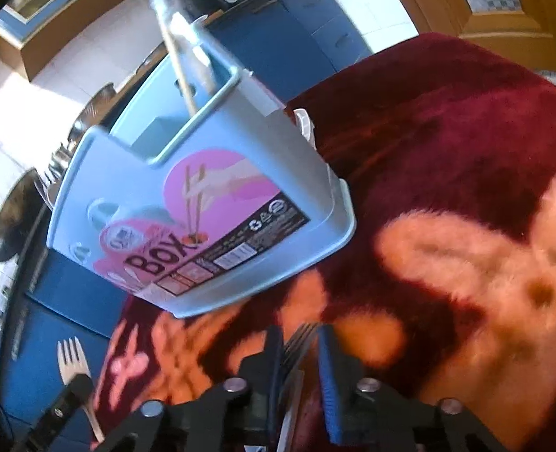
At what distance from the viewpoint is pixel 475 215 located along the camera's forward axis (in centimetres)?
10.8

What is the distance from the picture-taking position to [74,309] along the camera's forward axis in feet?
1.688

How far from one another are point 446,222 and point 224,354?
151 mm

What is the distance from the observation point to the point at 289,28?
867 millimetres

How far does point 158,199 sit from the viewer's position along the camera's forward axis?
127 millimetres

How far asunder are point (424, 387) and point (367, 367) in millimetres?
27

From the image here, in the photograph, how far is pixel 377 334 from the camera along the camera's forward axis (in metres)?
0.106

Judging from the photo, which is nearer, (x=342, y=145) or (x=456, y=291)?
(x=456, y=291)

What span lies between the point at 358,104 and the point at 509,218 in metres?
0.192

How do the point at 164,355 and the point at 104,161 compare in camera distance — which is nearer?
the point at 104,161

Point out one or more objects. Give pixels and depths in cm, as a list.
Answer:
- steel fork (297, 347): 12.3 cm

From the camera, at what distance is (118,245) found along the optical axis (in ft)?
0.498

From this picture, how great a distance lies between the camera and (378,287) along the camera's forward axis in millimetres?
123

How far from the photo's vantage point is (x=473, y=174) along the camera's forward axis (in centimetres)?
12.1

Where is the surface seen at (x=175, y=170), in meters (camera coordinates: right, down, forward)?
(-0.046, -0.026, 0.117)

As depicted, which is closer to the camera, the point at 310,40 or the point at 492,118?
the point at 492,118

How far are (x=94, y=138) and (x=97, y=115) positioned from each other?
0.747 metres

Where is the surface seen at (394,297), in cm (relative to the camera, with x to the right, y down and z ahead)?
(5.3, 3.1, 11.3)
